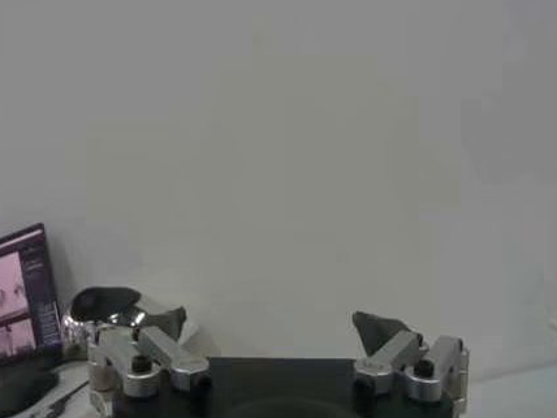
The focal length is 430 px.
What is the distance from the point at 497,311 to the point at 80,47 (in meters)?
0.853

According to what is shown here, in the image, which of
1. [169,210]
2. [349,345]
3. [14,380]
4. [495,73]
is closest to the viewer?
[14,380]

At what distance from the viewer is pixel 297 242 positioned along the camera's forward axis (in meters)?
0.715

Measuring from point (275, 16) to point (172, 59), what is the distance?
0.195 metres

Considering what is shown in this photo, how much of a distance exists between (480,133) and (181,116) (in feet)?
1.589

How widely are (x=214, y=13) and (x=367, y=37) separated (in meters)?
0.264

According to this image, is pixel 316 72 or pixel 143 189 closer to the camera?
pixel 316 72

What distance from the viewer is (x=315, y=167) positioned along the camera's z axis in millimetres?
702

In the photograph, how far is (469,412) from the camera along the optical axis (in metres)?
0.587

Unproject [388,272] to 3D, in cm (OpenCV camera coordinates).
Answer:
(17.2, 10.0, 68.5)

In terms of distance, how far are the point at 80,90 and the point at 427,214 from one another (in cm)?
66.3

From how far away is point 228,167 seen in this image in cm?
73.6

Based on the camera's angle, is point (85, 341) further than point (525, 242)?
Yes

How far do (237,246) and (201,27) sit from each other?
0.383m

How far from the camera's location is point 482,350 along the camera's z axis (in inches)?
25.93

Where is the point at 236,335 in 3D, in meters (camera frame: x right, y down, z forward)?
(-0.075, 0.221, 0.747)

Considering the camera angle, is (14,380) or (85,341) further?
(85,341)

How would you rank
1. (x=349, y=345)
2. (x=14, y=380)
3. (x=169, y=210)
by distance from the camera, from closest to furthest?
(x=14, y=380)
(x=349, y=345)
(x=169, y=210)

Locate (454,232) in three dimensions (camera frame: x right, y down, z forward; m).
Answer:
(0.265, 0.035, 0.661)

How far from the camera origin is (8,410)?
0.519 m

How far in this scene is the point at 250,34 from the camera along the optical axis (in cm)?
71.6

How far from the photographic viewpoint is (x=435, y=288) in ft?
2.199

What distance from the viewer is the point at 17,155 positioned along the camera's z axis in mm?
838
